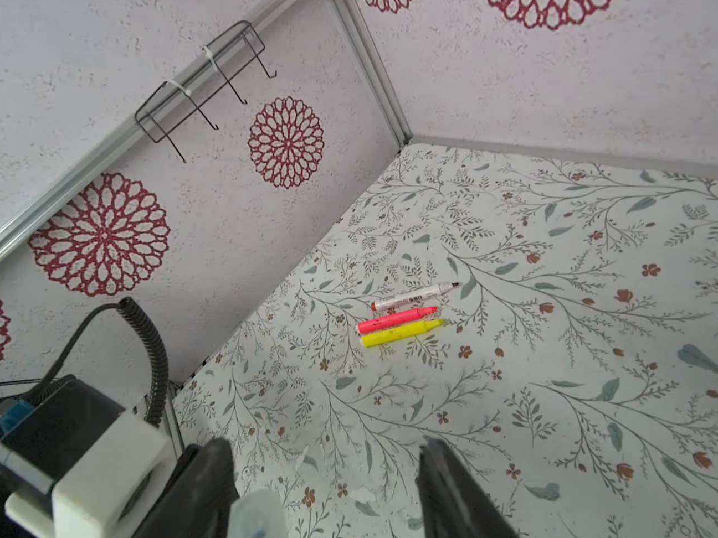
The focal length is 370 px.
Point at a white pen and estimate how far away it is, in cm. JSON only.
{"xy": [435, 290], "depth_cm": 52.7}
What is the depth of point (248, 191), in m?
0.749
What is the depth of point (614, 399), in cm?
34.9
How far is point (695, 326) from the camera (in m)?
0.352
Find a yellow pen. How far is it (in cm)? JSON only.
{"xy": [402, 332], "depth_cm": 51.2}
